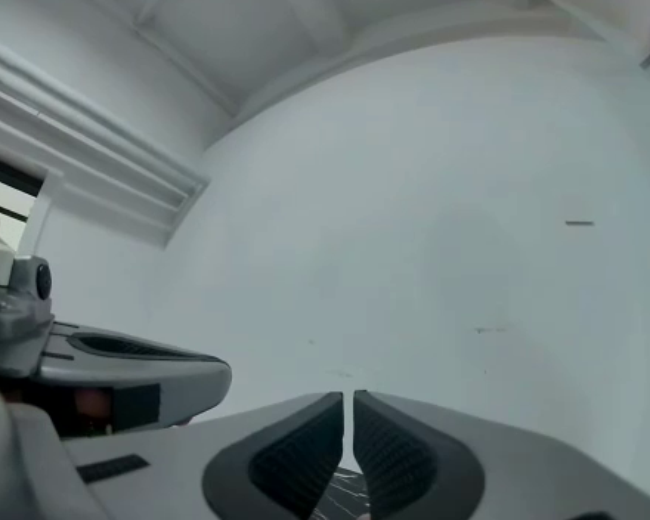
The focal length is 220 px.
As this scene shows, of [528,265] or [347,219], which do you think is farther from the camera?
[347,219]

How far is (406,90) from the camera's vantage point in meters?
0.805

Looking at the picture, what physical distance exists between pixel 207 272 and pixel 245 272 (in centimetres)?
32.1

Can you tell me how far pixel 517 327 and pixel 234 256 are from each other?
107.6 cm

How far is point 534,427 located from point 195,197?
1.993 m

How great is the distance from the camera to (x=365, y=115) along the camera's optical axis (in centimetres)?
86.9

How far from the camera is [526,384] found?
339 millimetres

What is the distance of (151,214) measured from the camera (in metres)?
1.443

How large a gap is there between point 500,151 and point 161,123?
7.345 feet

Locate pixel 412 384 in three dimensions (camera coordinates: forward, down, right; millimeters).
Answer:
(478, 311, 217)

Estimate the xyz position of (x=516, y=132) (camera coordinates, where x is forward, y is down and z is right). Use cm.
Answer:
(52.1, -42.8, 59.2)

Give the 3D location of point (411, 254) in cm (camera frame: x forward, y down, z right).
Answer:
(59.3, -1.7, 24.0)

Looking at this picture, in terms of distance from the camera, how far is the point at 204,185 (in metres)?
1.447

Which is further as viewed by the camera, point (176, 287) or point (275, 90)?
point (275, 90)

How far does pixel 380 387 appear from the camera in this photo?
0.517 metres

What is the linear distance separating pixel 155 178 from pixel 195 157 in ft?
1.705

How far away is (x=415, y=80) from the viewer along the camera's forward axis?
80.3cm

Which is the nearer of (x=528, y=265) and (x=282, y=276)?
(x=528, y=265)

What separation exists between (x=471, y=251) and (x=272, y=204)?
2.620ft

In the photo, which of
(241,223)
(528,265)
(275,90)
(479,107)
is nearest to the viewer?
(528,265)

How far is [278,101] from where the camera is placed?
163.5cm

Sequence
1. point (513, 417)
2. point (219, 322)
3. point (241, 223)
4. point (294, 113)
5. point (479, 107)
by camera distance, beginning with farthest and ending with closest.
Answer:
point (294, 113)
point (241, 223)
point (219, 322)
point (479, 107)
point (513, 417)

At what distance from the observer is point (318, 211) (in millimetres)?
821
